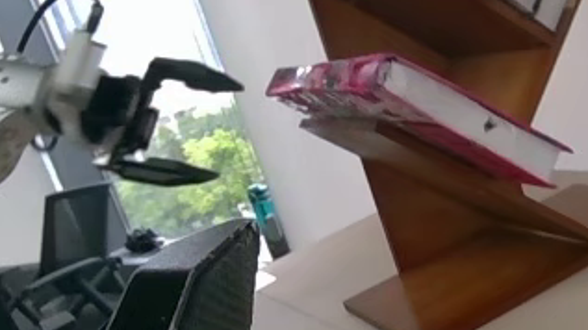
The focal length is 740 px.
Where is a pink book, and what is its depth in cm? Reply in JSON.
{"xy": [371, 86], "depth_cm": 43.2}
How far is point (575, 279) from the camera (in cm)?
57.5
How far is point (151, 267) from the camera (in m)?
0.079
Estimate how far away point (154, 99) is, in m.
0.577
